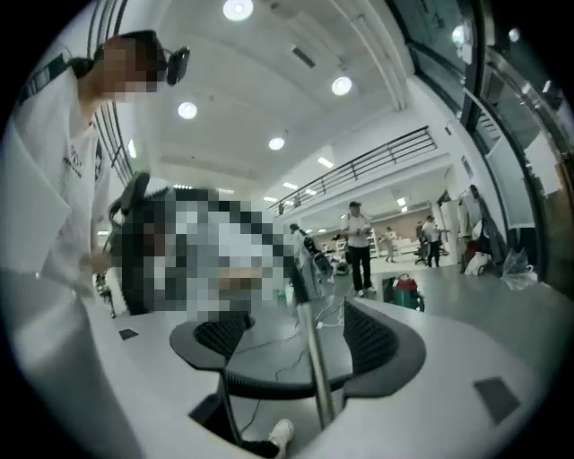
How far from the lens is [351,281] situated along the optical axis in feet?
10.75
